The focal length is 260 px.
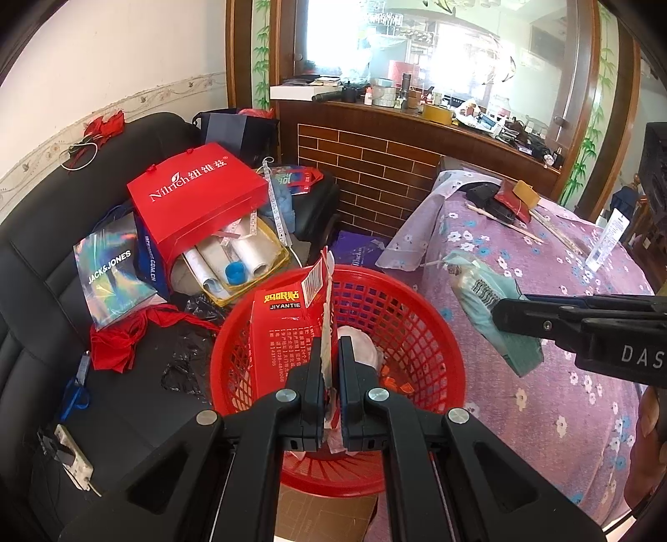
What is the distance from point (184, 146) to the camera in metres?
0.789

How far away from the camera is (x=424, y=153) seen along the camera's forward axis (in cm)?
79.3

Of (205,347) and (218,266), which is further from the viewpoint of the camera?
(218,266)

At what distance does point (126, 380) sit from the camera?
46.1 centimetres

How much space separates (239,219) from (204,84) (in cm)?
100.2

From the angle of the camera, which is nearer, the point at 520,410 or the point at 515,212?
the point at 520,410

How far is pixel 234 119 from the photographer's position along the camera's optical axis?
0.753 meters

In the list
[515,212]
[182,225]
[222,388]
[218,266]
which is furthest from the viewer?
[218,266]

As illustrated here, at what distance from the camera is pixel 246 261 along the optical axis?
632 millimetres

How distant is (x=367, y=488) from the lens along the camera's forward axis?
0.124 meters

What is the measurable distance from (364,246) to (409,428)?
3.451 feet

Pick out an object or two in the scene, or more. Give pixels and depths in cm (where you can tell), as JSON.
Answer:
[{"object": "black sofa", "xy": [50, 258]}, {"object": "white tube", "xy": [607, 237]}, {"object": "power strip", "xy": [81, 470]}, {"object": "purple floral cloth", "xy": [542, 258], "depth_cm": 36.3}, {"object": "red Nilrich bag", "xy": [196, 196], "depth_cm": 59.5}, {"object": "torn red cardboard box", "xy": [283, 329], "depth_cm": 13.6}]

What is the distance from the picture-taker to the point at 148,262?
1.906 feet

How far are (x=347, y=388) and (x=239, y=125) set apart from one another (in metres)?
0.967

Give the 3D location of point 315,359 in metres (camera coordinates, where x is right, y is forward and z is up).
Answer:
(-0.007, 0.097, -0.032)

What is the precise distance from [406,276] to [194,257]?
0.549 m

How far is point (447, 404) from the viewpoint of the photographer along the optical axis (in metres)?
0.176

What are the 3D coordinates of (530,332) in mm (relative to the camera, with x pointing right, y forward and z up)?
(105, 104, -29)
